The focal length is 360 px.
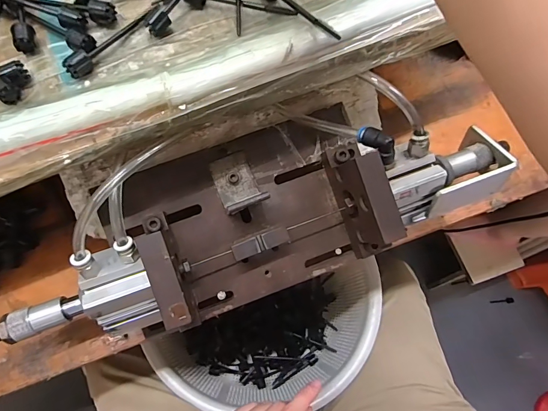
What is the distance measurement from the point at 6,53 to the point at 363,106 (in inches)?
12.24

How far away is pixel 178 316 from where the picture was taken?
0.25 meters

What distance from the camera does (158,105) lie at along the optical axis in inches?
9.47

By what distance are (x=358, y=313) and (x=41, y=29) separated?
0.52m

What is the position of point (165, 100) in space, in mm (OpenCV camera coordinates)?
(-72, -69, 239)

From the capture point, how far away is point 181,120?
251mm

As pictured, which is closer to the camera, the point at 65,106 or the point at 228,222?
the point at 65,106

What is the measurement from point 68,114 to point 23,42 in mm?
75

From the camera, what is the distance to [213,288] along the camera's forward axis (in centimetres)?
32.7

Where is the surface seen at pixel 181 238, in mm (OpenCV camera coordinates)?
(-84, 30, 324)

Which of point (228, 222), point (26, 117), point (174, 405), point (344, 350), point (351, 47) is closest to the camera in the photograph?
point (26, 117)

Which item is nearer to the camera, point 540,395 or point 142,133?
point 142,133

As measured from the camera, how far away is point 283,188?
34.1cm

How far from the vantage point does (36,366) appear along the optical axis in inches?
12.51

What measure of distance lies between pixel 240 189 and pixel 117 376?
0.35 meters

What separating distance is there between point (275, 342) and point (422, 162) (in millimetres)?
409

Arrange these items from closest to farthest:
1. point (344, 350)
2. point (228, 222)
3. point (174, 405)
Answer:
point (228, 222) → point (174, 405) → point (344, 350)

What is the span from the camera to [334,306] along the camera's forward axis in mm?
625

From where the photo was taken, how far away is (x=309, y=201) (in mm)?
344

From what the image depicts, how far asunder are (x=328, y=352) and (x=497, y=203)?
334mm

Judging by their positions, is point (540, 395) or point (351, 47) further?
point (540, 395)

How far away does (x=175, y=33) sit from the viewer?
274 millimetres

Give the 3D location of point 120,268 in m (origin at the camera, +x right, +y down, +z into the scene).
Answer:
(-0.115, 0.047, 0.260)
